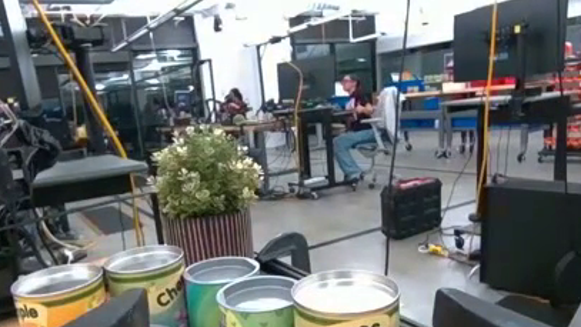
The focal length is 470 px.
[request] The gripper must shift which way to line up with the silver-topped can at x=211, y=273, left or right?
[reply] Left.
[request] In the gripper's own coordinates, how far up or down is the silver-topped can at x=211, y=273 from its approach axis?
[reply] Down: 0.123 m.
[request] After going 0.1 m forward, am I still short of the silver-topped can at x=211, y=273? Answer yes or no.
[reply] Yes.
